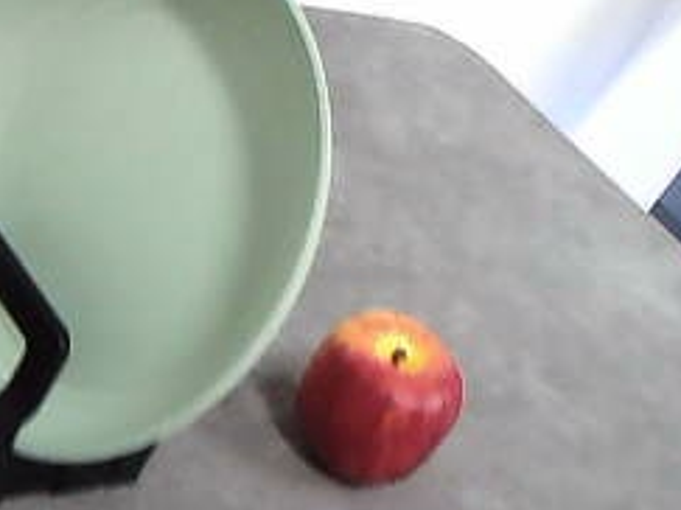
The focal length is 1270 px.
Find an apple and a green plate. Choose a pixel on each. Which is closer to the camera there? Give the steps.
Apple: at (382, 388), depth ≈ 55.5 cm
Green plate: at (127, 91), depth ≈ 48.8 cm
Compare the depths: 48.8 < 55.5
Answer: green plate
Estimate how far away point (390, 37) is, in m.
1.099
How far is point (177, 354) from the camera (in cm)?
44.7
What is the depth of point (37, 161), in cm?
50.3
